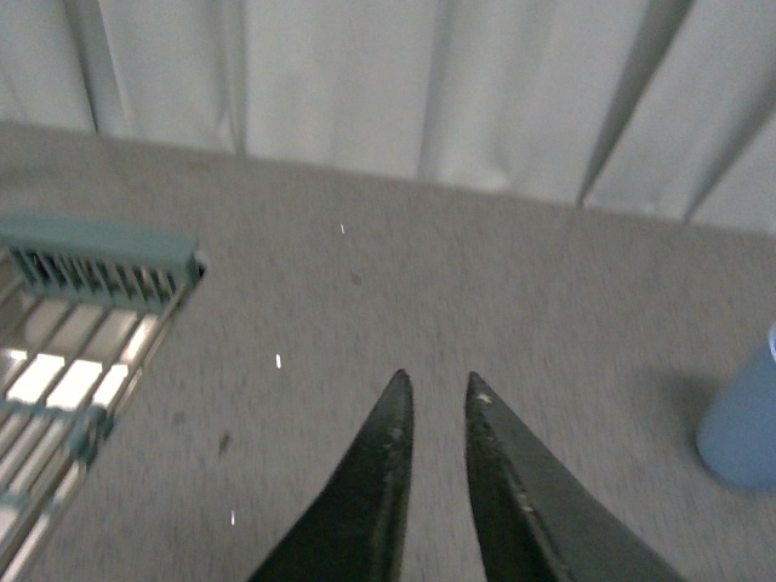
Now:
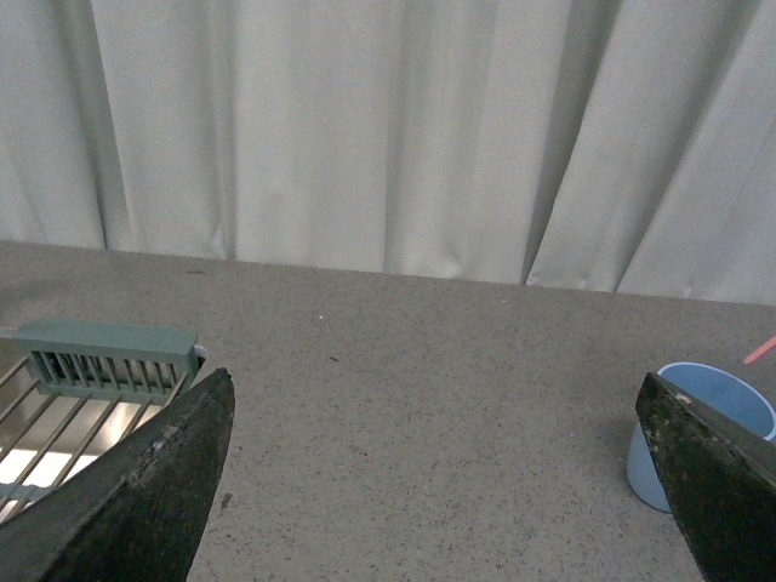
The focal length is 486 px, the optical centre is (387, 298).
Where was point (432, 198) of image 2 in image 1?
[484, 91]
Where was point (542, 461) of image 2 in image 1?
[596, 417]
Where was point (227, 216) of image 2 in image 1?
[237, 101]
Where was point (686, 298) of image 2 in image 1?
[771, 235]
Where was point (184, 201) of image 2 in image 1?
[186, 79]
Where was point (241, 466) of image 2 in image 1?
[244, 399]
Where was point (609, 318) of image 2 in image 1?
[678, 252]
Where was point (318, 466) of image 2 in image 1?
[333, 405]
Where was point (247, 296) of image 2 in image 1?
[259, 198]
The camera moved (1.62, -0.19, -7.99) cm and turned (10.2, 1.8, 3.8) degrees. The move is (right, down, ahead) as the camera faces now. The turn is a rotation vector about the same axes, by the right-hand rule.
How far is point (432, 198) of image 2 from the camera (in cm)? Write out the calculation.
Same point in image 1: (484, 91)
Lens distortion: small
With the camera's turn undone = (484, 91) rotated by (-10.2, -1.8, -3.8) degrees = (453, 183)
Shift in x = 453 - 432 = 21 px
Pixels from centre = 453 - 387 = 66 px
Depth = (focal length * move right - pixels from centre * move ahead) / shift = (486 * 1.62 - 66 * (-7.99)) / 21 = (787.32 - (-527.34)) / 21 = 1314.66 / 21 = 62.6 cm
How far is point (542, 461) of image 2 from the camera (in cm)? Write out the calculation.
Same point in image 1: (596, 417)
Lens distortion: small
With the camera's turn undone = (596, 417) rotated by (-10.2, -1.8, -3.8) degrees = (601, 497)
Shift in x = 601 - 542 = 59 px
Pixels from centre = 601 - 387 = 214 px
Depth = (focal length * move right - pixels from centre * move ahead) / shift = (486 * 1.62 - 214 * (-7.99)) / 59 = (787.32 - (-1709.86)) / 59 = 2497.18 / 59 = 42.3 cm
